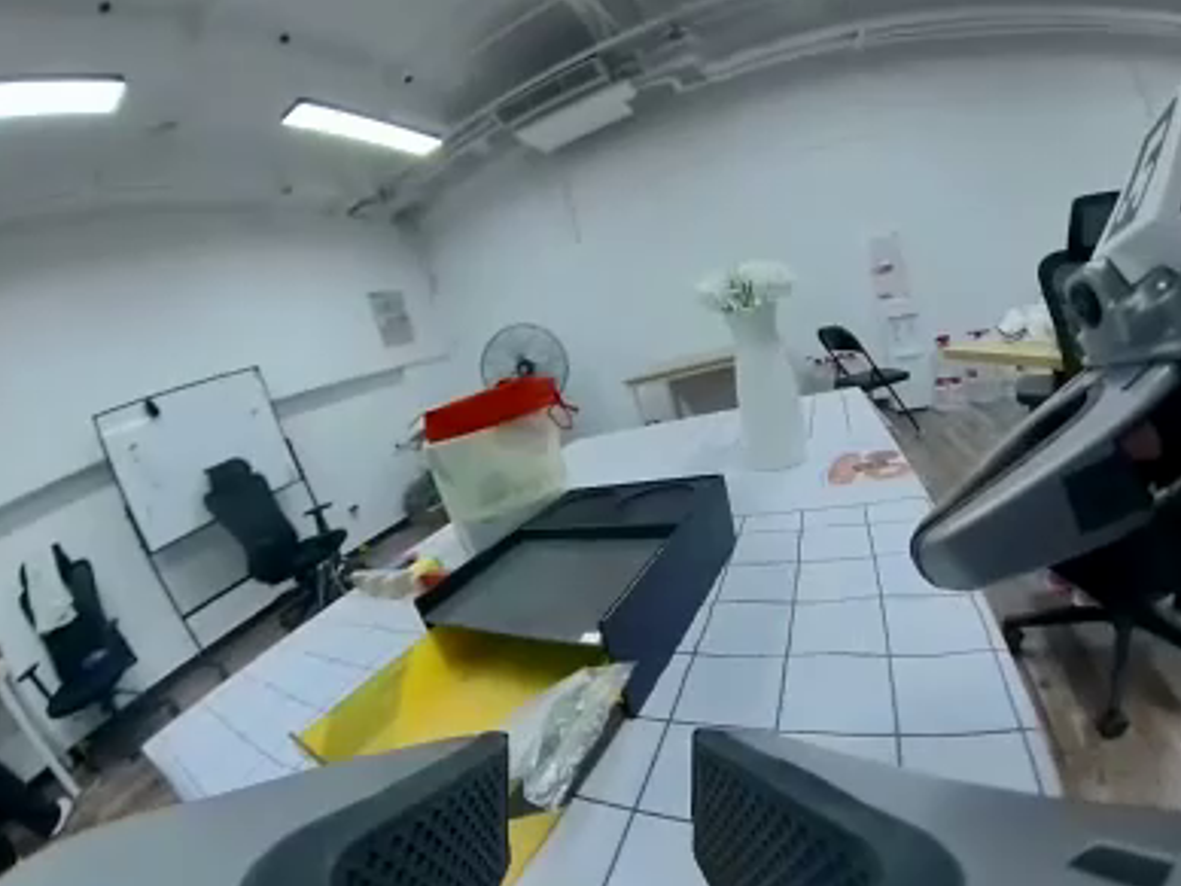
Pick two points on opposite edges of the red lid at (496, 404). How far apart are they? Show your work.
Real span ≈ 16.6 cm
Endpoints: (426, 427), (554, 386)
Span in the image = √((554 - 426)² + (427 - 386)²) = 134 px
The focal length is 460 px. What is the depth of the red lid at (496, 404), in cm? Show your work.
Distance from the camera = focal length · real span / span in the image = 460 · 16.6 / 134 = 57.0 cm
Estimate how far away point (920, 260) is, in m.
2.757
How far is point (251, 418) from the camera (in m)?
2.778
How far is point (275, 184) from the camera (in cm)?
281.5
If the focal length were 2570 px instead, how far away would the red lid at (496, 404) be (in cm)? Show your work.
Distance from the camera = focal length · real span / span in the image = 2570 · 16.6 / 134 = 318.4 cm
